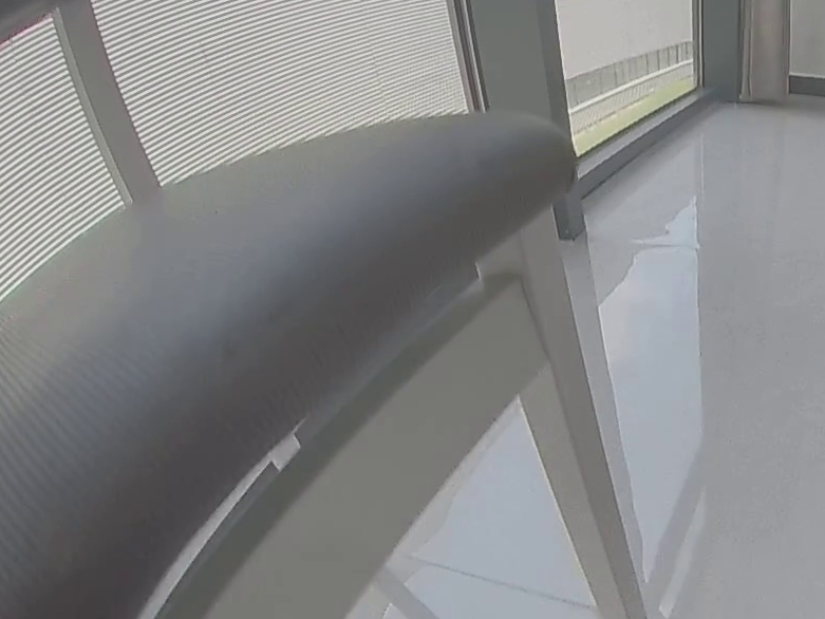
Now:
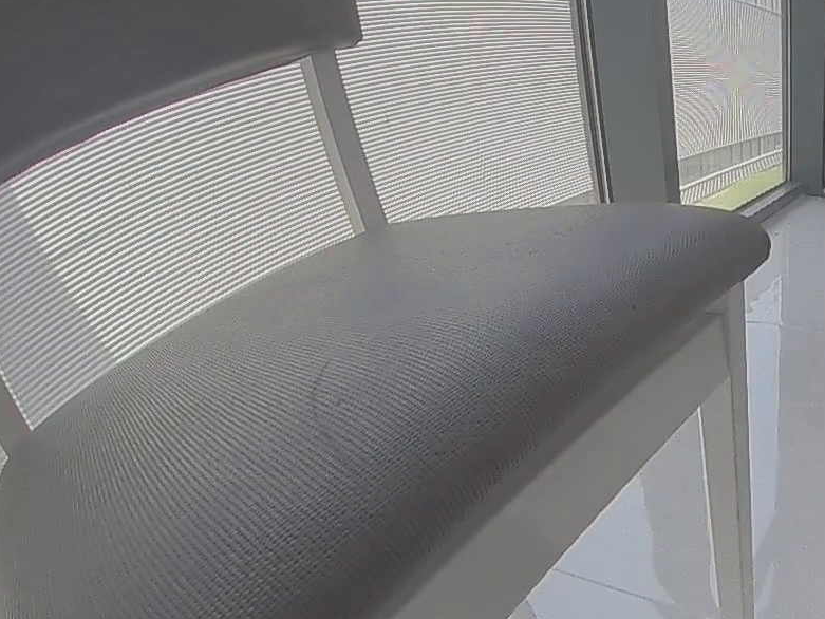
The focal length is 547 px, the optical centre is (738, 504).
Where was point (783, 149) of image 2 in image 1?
[695, 53]
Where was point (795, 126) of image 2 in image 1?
[707, 28]
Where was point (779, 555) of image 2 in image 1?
[683, 529]
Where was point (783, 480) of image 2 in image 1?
[687, 435]
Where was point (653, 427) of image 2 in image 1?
[394, 494]
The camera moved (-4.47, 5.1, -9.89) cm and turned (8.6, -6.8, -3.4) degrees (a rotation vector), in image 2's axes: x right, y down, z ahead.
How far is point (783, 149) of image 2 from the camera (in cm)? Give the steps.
In image 1: (695, 53)
Lens distortion: too large to triangulate
Depth ≈ 215.2 cm
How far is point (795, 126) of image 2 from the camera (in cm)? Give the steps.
In image 1: (707, 28)
Lens distortion: too large to triangulate
Depth ≈ 209.4 cm
